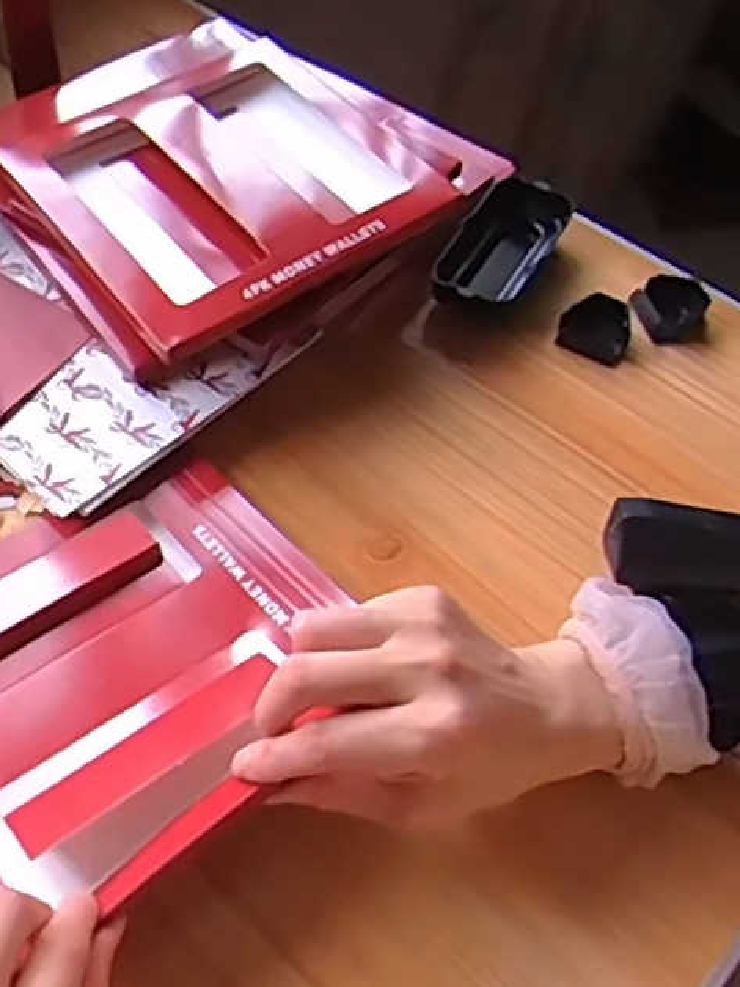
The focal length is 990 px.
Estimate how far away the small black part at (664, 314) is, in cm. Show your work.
Edge pixels: (628, 302), (710, 302)
True size ≈ 4.8 cm
Apparent size = 710 - 628 = 82 px
Depth = focal length * true size / apparent size = 990 * 4.8 / 82 = 58.0 cm
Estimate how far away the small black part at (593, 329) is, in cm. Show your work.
Edge pixels: (559, 318), (629, 345)
True size ≈ 4.4 cm
Apparent size = sqrt((629 - 559)^2 + (345 - 318)^2) = 75 px
Depth = focal length * true size / apparent size = 990 * 4.4 / 75 = 58.1 cm
